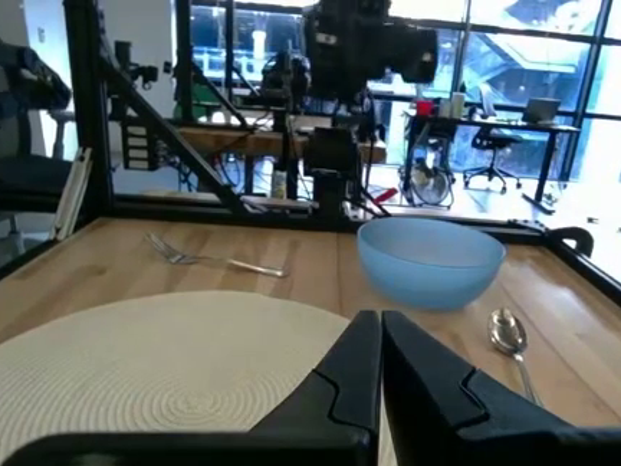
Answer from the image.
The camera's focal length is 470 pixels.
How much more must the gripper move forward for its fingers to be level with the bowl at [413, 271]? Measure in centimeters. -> 35.9 centimeters
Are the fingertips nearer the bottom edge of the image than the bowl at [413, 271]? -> Yes
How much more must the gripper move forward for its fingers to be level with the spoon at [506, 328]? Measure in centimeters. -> 31.7 centimeters
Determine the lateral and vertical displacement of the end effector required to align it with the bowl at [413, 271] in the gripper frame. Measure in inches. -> Right 2.4 inches / down 5.2 inches
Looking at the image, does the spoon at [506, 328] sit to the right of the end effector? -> Yes
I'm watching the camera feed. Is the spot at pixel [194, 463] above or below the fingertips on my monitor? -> Below
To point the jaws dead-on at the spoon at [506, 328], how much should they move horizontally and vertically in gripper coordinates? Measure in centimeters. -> Right 15.0 centimeters / down 17.5 centimeters
